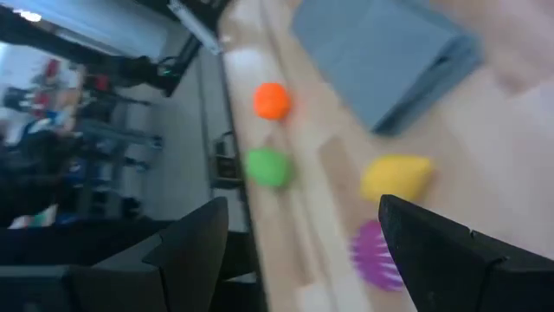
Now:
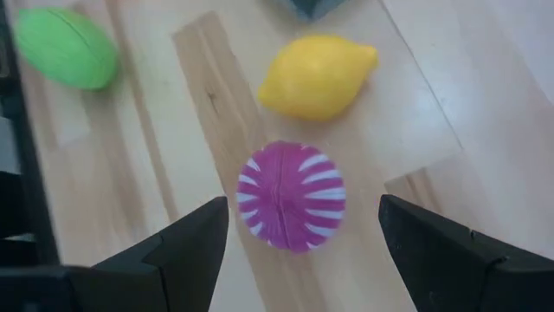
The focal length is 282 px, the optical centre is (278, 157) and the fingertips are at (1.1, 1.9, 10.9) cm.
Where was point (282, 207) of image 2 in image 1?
[372, 261]
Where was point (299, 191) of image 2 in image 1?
[376, 252]
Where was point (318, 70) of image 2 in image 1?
[387, 180]
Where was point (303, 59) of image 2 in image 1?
[379, 173]
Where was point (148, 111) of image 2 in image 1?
[307, 198]
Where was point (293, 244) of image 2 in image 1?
[382, 286]
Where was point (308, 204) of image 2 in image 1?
[384, 260]
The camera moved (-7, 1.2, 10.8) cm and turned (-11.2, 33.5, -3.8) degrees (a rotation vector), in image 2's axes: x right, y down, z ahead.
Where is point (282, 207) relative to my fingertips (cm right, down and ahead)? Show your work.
Match in image 1: (372, 261)
Lens distortion: small
With the camera's turn undone = (372, 261) rotated by (11.2, -33.5, 3.8) degrees = (196, 200)
Parallax in x = 196 − 282 = -86 px
Pixels from centre = 196 − 278 = -82 px
Depth = (focal length × move right − pixels from centre × move ahead) / parallax = (282 × (-7) − (-82) × 10.8) / (-86) = (-1974 − (-885.6)) / (-86) = -1088.4 / (-86) = 12.7 cm
Right of the camera = (x − centre x) × depth / focal length = (282 − 278) × 12.7 / 282 = 0.2 cm
Down from the camera = (y − centre y) × depth / focal length = (207 − 157) × 12.7 / 282 = 2.3 cm
Offset = (right, down, depth) − fingertips = (0.2, 2.3, 12.7) − (1.1, 1.9, 10.9) = (-0.9, 0.4, 1.8) cm
Between the fingers? maybe
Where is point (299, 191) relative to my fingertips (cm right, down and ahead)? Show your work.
Match in image 1: (376, 252)
Lens distortion: small
With the camera's turn undone = (376, 252) rotated by (11.2, -33.5, 3.8) degrees = (201, 192)
Parallax in x = 201 − 299 = -98 px
Pixels from centre = 201 − 278 = -77 px
Depth = (focal length × move right − pixels from centre × move ahead) / parallax = (282 × (-7) − (-77) × 10.8) / (-98) = (-1974 − (-831.6)) / (-98) = -1142.4 / (-98) = 11.7 cm
Right of the camera = (x − centre x) × depth / focal length = (299 − 278) × 11.7 / 282 = 0.9 cm
Down from the camera = (y − centre y) × depth / focal length = (191 − 157) × 11.7 / 282 = 1.4 cm
Offset = (right, down, depth) − fingertips = (0.9, 1.4, 11.7) − (1.1, 1.9, 10.9) = (-0.2, -0.5, 0.8) cm
Between the fingers? maybe
